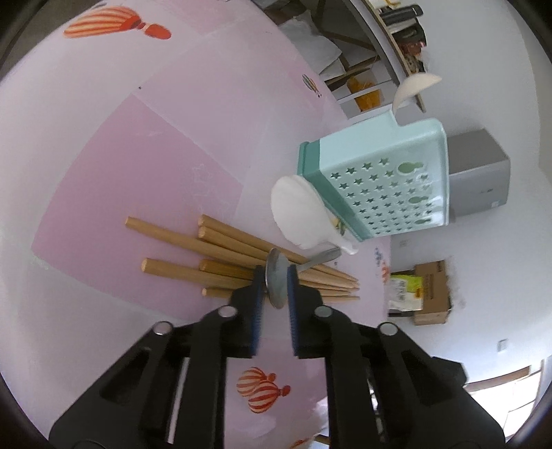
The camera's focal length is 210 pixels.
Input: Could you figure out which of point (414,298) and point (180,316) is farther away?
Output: Point (414,298).
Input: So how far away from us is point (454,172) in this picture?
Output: Roughly 132.4 centimetres from the viewpoint.
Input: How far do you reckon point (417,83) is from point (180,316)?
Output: roughly 23.4 centimetres
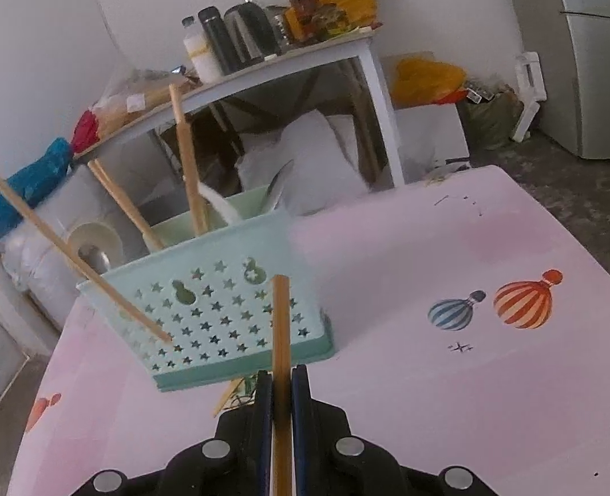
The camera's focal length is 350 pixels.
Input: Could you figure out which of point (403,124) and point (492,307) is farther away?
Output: Point (403,124).
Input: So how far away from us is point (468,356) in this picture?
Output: Roughly 25.0 centimetres from the viewpoint.
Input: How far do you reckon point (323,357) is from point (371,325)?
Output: roughly 5.4 centimetres
